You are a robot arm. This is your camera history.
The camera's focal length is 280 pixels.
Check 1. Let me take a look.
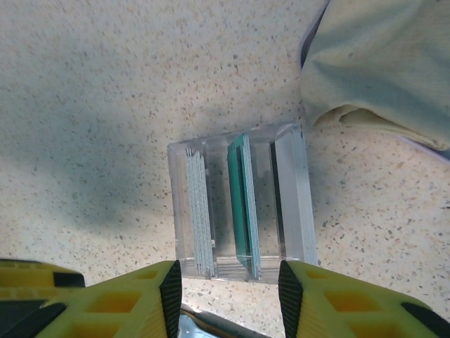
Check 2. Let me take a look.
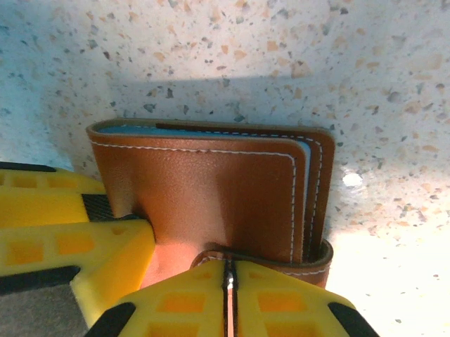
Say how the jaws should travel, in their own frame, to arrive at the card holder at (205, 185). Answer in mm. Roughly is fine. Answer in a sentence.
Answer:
Using the gripper's own axes, the move from the fingertips to the card holder at (205, 185) is 8 millimetres left, 32 millimetres up and 4 millimetres forward.
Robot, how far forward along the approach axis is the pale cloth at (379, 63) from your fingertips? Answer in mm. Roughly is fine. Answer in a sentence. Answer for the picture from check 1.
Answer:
The pale cloth at (379, 63) lies ahead of the gripper tips, along the gripper axis, by 141 millimetres.
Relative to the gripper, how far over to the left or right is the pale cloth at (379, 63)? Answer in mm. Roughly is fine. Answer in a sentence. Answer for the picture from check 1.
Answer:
To line the gripper up with the pale cloth at (379, 63), it needs to move 108 millimetres right.
